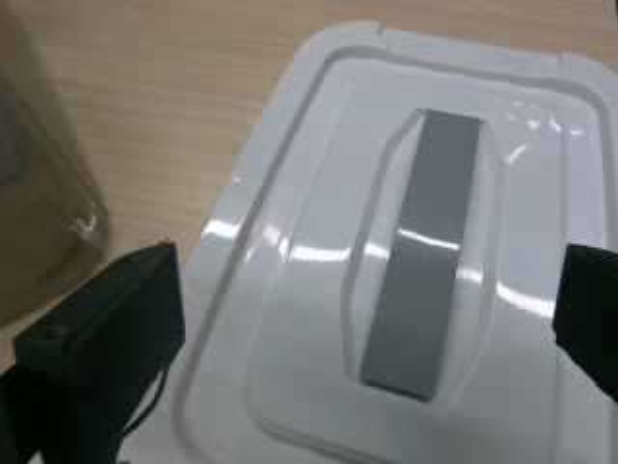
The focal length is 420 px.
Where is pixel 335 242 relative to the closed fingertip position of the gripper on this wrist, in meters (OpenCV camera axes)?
(-0.005, -0.002, 0.050)

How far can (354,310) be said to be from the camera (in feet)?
0.483

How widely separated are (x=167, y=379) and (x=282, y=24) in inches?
8.02

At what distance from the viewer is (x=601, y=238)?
0.158 metres

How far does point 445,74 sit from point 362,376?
0.155m

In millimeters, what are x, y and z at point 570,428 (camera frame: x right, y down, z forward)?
(82, 62, 126)

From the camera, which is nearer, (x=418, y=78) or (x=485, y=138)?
(x=485, y=138)

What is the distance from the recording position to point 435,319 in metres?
0.142

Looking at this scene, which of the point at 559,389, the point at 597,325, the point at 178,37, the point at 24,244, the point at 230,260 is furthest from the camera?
the point at 178,37

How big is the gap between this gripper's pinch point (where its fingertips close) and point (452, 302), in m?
0.052

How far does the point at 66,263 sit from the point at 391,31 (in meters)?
0.192

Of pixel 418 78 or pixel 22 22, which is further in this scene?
pixel 22 22

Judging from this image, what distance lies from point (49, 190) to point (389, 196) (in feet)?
0.498

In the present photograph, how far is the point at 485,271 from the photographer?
151mm

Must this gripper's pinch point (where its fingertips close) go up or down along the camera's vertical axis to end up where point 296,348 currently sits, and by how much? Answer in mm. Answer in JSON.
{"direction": "down", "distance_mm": 33}

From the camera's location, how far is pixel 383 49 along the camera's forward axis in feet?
0.702

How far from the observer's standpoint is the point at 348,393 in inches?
5.25

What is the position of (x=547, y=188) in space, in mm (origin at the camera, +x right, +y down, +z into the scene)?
(100, -18, 171)

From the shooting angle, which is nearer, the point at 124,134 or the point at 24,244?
the point at 24,244

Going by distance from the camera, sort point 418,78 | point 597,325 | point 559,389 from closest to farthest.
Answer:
point 597,325 → point 559,389 → point 418,78

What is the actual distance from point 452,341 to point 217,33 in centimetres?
21.2

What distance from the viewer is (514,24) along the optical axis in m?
0.234

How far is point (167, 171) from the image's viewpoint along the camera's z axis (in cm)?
19.8

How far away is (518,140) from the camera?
7.26 inches

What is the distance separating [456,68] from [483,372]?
14.9 cm

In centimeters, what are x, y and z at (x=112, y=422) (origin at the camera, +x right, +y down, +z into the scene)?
(-3.1, 3.0, 6.7)

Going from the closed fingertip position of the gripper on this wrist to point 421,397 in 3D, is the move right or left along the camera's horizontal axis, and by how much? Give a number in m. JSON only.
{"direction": "right", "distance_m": 0.021}
